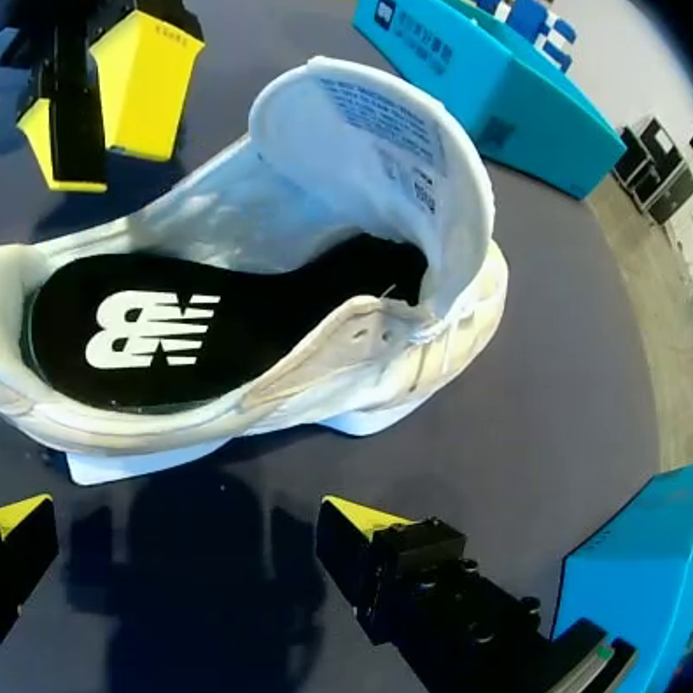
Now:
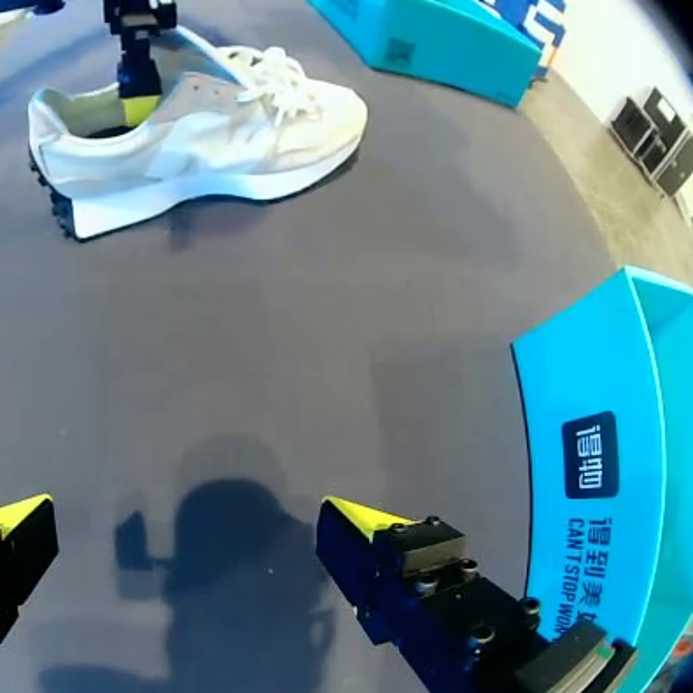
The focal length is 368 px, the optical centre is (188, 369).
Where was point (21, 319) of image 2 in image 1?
hidden
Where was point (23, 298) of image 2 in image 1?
hidden
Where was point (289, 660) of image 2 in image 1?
out of view
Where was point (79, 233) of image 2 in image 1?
[81, 482]
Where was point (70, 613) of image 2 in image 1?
out of view
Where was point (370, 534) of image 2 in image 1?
on the gripper
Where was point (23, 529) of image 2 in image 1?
on the gripper
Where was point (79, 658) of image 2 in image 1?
out of view
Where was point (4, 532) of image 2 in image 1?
on the gripper
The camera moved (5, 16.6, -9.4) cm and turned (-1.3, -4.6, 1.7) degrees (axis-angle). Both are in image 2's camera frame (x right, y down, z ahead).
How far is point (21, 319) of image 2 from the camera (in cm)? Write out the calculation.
Same point in image 1: hidden, so can't triangulate
Depth by eye ≈ 27.3 cm
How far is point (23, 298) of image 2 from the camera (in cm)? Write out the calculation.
Same point in image 1: hidden, so can't triangulate
Depth by eye ≈ 27.8 cm
